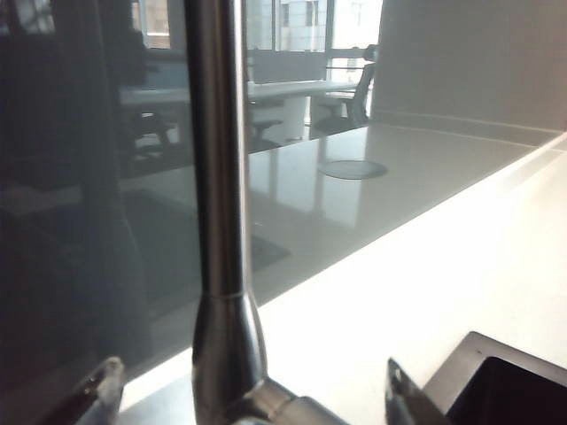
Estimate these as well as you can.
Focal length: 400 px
so is the faucet pipe at <217, 177> within 75mm of the fingertips in a straight line or what? (yes/no)
No
Determine if the faucet pipe at <217, 177> sits right or left of the round cap at <352, 169> in the picture.
left
Is the faucet pipe at <217, 177> supposed to come closer to the camera or go farther from the camera to get to the round cap at <352, 169>?
farther
